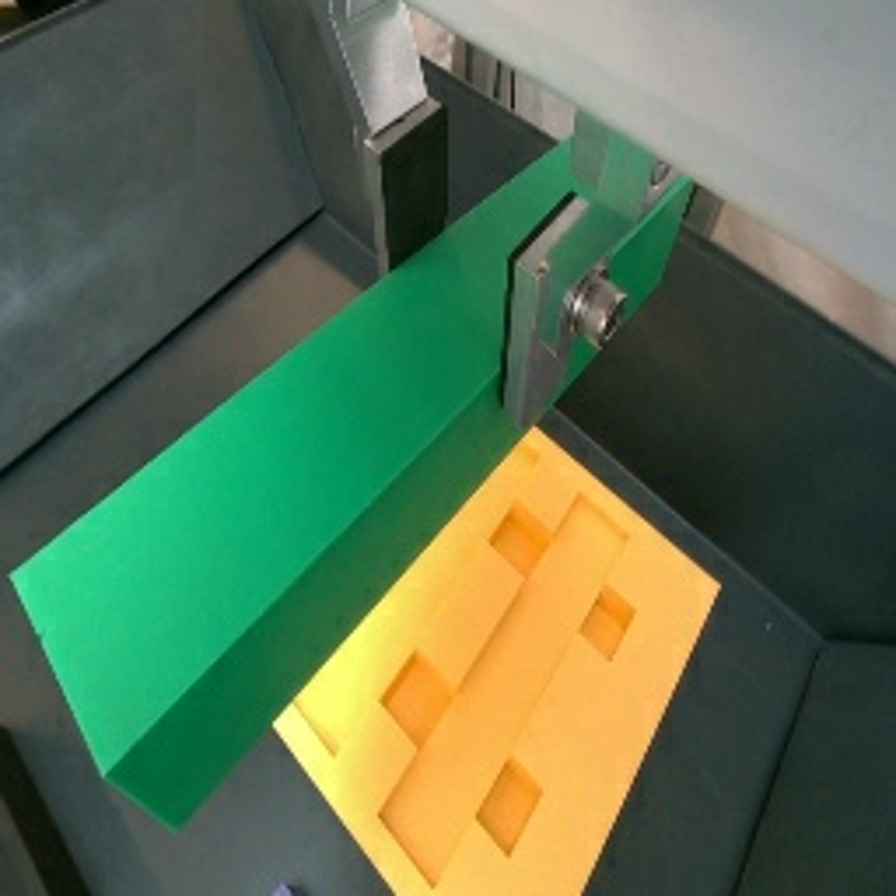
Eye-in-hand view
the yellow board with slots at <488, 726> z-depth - 32.0 centimetres
